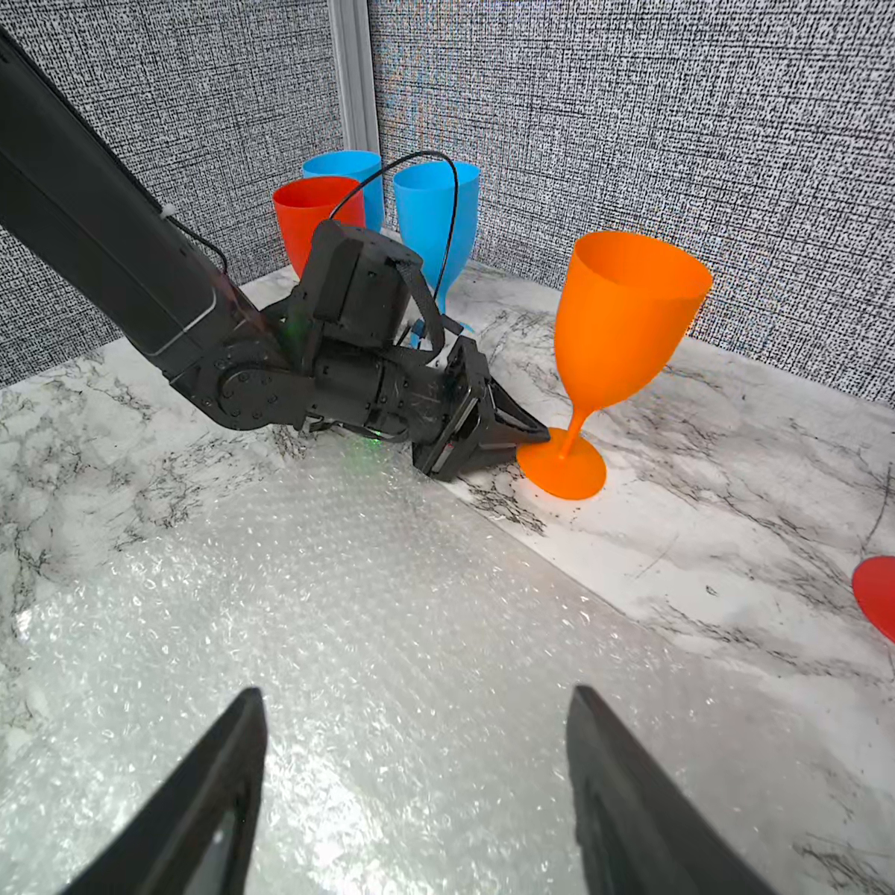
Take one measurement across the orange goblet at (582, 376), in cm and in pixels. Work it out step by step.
Actual size ≈ 19.6 cm
Edge pixels: (528, 477), (657, 239)
Size in pixels = √((657 − 528)² + (477 − 239)²) = 271 px
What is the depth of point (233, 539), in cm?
40.4
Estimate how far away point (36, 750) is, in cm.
29.8
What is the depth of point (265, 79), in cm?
69.6
